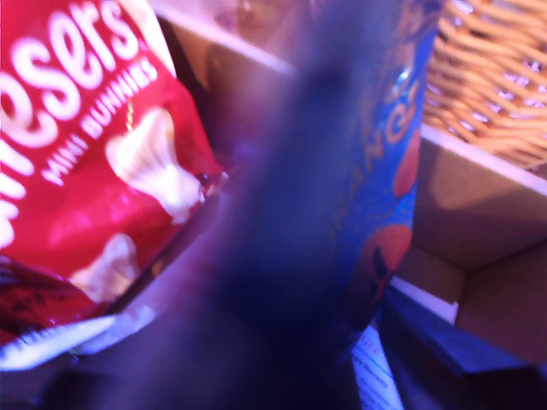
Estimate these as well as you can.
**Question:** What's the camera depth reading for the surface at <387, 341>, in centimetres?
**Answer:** 11.7

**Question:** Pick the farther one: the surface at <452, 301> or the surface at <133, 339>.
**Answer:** surface at <452, 301>

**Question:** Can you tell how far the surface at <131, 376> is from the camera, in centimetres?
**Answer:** 7.9

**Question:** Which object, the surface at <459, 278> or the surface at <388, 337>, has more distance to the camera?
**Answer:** surface at <459, 278>

